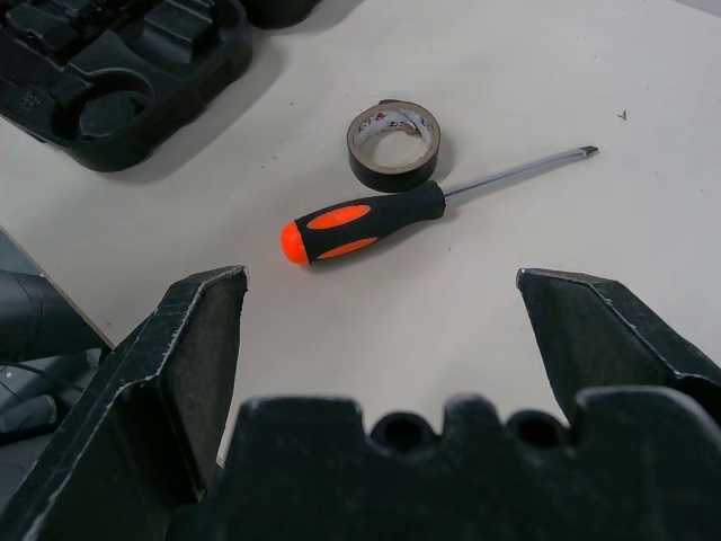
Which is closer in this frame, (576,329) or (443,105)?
(576,329)

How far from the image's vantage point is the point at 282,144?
0.266m

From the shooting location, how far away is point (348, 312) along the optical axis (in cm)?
21.7

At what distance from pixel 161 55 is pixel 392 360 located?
238 millimetres

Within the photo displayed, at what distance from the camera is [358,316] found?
21.7 cm

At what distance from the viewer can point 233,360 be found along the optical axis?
3.58 inches

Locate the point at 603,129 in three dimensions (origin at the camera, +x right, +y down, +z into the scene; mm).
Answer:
(144, -82, 262)

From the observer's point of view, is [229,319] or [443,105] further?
[443,105]

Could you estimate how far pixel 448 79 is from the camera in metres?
0.284

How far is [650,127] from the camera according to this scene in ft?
0.850

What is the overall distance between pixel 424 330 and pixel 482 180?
0.306 ft

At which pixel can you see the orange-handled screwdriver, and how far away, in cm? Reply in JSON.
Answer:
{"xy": [383, 214], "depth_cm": 22.5}

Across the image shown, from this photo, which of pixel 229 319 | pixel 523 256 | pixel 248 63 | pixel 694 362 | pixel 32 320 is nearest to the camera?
pixel 694 362

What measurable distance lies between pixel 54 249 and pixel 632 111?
0.340 m

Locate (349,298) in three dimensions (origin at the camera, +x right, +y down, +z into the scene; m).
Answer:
(-0.004, 0.014, 0.222)

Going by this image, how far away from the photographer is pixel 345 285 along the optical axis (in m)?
0.225

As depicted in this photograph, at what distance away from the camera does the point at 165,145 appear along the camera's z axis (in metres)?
0.271

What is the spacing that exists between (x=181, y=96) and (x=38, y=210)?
10.4cm
